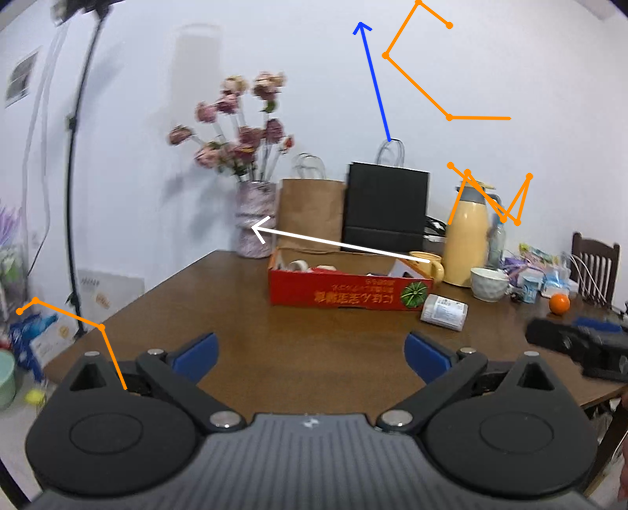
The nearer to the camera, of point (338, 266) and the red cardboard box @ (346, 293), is the red cardboard box @ (346, 293).
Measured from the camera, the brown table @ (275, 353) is 15.3 inches away.
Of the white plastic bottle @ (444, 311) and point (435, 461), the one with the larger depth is the white plastic bottle @ (444, 311).
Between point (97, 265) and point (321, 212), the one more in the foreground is point (321, 212).
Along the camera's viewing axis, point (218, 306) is 20.7 inches out.
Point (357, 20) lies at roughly 32.3 inches from the camera.
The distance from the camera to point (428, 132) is 35.9 inches.
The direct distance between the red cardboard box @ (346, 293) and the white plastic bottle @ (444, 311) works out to 7.5 inches.
